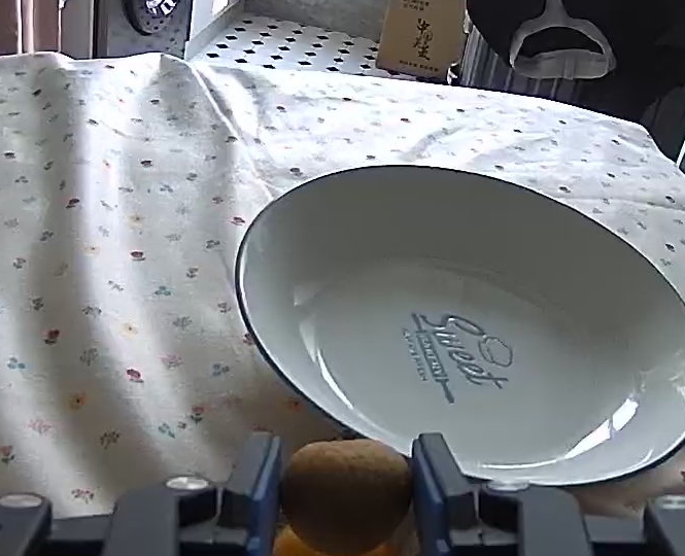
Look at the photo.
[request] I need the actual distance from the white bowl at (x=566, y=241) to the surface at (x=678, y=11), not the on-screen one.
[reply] I'd say 97.9 cm.
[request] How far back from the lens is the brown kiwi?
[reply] That's 12.8 cm.
